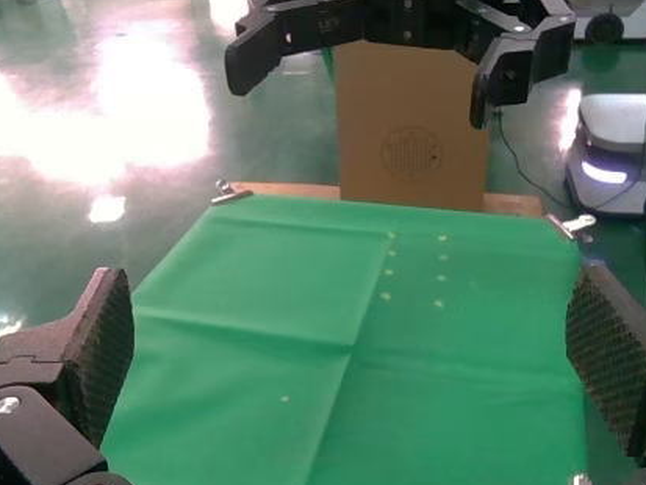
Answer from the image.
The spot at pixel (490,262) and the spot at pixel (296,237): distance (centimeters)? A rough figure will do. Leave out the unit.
29
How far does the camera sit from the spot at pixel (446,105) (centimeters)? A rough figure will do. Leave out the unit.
177
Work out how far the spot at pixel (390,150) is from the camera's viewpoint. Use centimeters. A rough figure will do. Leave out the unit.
186
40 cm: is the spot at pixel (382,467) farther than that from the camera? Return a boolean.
true
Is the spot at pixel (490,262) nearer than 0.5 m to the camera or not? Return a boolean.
false
